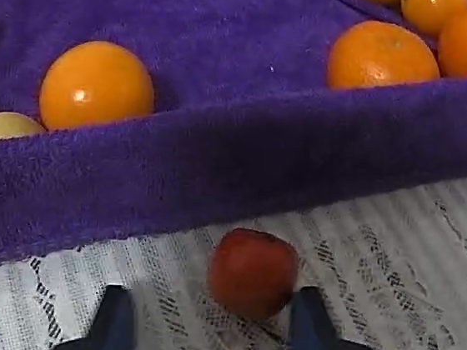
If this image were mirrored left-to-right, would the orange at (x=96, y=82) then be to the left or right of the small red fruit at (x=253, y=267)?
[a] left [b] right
[b]
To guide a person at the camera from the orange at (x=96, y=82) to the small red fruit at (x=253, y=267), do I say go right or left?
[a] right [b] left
[a]
